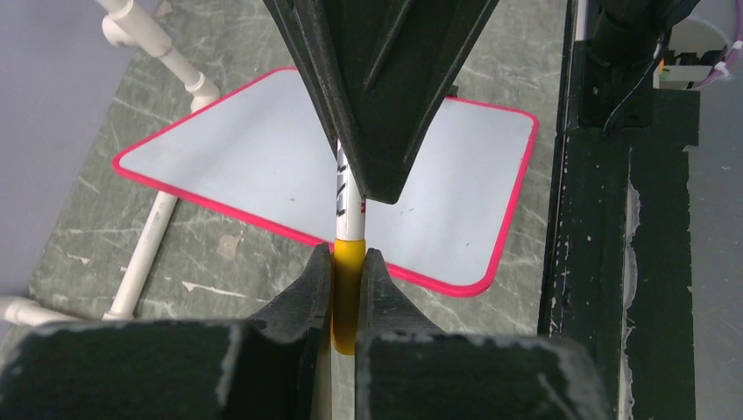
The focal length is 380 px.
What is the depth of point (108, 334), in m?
0.034
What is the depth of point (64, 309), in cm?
53.1
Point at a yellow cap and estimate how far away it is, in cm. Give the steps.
Position in the image: (348, 293)
Opposite edges: (346, 354), (349, 242)
Size in pixels = √((349 - 346)² + (354 - 242)²) = 112 px
True size ≈ 3.8 cm
Distance from the camera = focal length × true size / size in pixels = 380 × 3.8 / 112 = 12.9 cm
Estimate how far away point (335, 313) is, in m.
0.125
